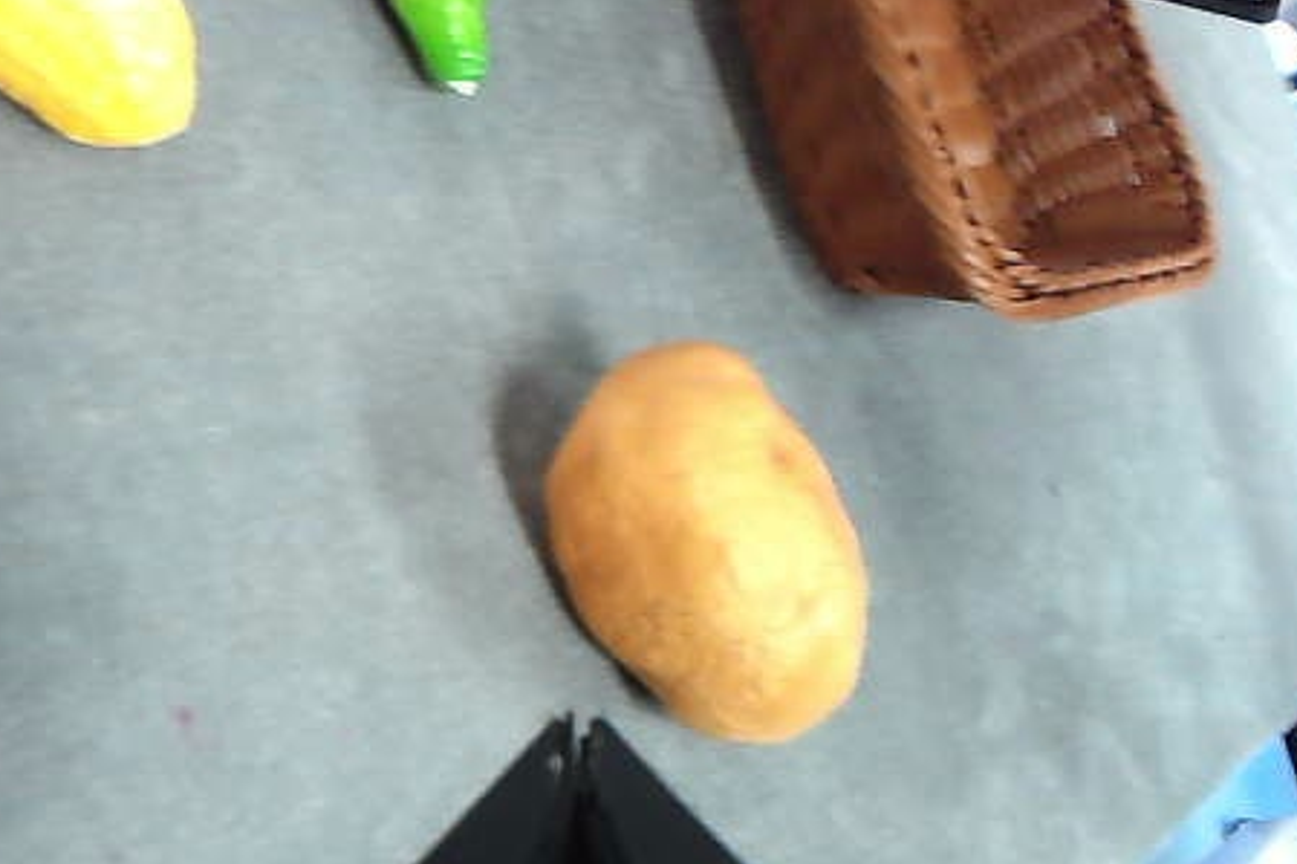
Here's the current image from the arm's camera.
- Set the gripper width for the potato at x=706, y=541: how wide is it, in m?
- Looks like 0.064 m.
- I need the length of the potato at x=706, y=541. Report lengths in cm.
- around 9.1 cm
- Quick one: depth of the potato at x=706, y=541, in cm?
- Depth: 26.6 cm.
